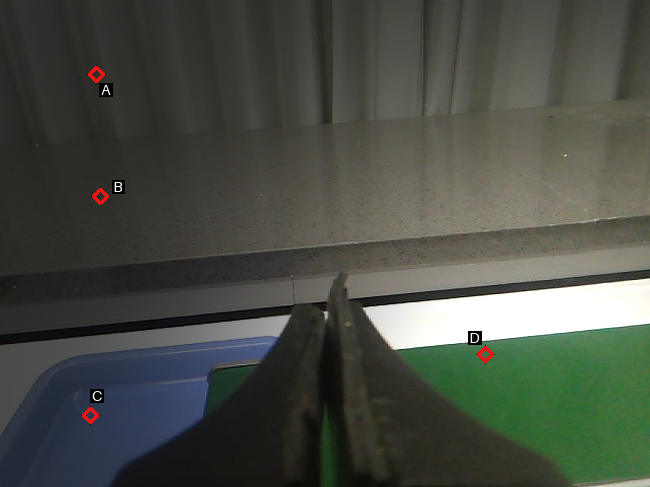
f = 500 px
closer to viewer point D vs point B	Point D
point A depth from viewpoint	112.4 centimetres
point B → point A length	44.4 centimetres
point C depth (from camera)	50.0 centimetres
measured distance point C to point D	38.7 centimetres
